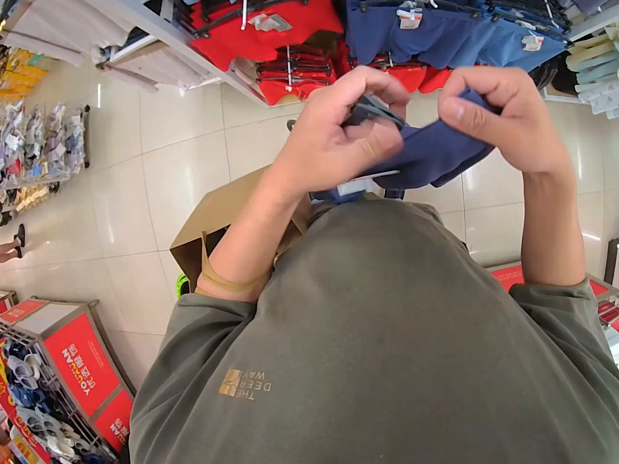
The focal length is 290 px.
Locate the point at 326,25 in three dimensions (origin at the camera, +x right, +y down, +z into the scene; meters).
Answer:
(0.023, -0.560, 0.629)

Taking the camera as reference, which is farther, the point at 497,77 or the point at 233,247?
the point at 233,247

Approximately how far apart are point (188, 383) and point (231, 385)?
51mm

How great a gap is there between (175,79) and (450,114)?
96.2 cm

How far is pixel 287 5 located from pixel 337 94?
0.518 m

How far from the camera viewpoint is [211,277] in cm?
32.0

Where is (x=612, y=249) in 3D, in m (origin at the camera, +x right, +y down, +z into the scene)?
(2.248, 0.171, 1.224)

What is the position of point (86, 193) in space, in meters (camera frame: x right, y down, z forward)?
(-1.761, -0.268, 1.708)

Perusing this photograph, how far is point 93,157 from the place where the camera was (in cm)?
160.5

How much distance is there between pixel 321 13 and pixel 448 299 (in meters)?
0.711

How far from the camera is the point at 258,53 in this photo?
718mm

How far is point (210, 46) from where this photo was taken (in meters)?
0.579

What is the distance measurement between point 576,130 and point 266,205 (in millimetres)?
1983

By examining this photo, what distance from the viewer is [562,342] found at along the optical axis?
16.2 centimetres

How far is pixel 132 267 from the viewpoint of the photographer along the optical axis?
5.858 ft

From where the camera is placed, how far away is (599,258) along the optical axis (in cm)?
130.6

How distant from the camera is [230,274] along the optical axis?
30.8 cm

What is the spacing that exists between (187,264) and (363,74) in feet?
1.240

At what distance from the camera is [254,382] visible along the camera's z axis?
178 millimetres
